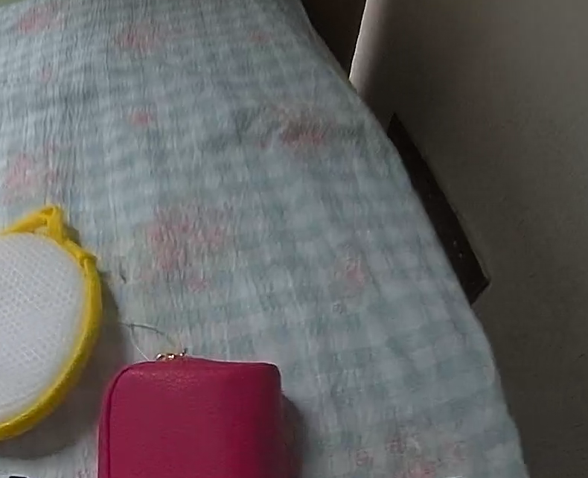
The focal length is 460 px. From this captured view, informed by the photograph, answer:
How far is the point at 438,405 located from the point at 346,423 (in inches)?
1.71

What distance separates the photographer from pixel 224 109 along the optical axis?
0.29m

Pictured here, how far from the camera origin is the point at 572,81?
303 mm

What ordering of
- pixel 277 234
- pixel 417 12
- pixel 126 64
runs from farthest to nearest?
pixel 417 12 → pixel 126 64 → pixel 277 234

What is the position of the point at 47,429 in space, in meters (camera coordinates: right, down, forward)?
(-0.111, 0.082, 0.170)

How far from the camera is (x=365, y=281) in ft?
0.74

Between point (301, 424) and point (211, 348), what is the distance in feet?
0.17

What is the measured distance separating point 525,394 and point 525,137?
24.6 cm

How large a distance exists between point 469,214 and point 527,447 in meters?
0.25

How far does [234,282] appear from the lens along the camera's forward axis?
22.0 cm

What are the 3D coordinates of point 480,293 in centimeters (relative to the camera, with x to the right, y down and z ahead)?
(20.5, 5.0, 47.0)

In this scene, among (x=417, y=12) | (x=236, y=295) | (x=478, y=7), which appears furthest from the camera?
(x=417, y=12)

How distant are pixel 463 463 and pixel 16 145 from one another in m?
0.32

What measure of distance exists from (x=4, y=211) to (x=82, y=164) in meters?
0.06

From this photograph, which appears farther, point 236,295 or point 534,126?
point 534,126

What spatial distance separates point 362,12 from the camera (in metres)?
0.58

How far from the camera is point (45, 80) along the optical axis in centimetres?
29.7

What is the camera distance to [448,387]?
0.634 ft

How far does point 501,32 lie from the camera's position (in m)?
0.37

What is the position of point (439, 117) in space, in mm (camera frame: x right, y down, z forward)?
(166, -145, 495)

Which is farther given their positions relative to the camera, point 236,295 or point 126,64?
point 126,64

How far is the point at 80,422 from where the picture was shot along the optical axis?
175mm
